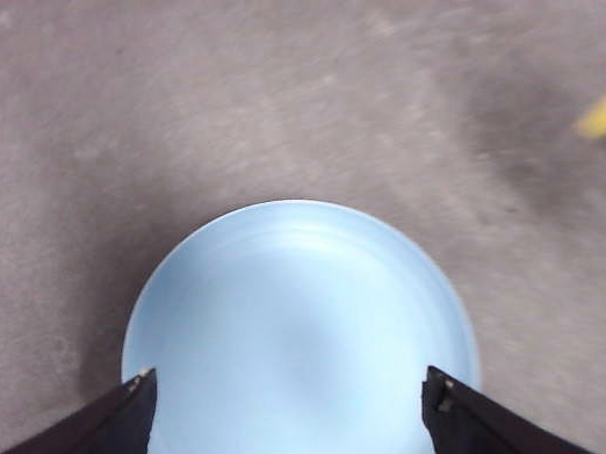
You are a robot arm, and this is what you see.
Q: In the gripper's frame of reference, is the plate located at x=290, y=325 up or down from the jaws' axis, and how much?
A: Down by 6.9cm.
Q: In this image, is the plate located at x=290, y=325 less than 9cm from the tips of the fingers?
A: Nope.
